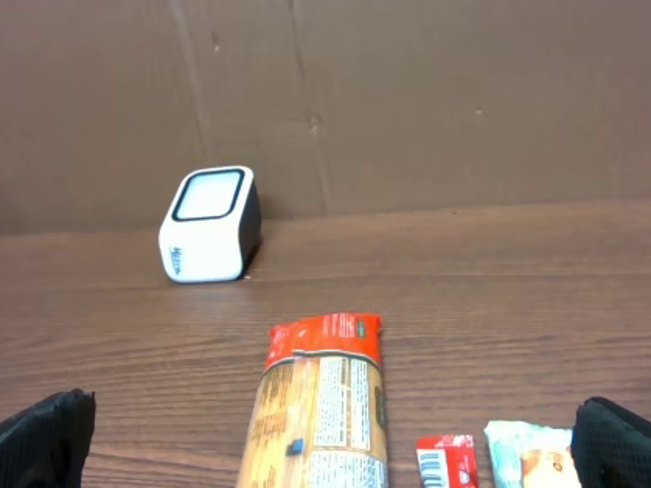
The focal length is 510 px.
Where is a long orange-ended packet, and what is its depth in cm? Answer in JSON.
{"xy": [313, 473], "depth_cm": 26.3}
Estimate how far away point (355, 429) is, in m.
0.29
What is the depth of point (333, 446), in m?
0.28
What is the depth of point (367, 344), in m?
0.36
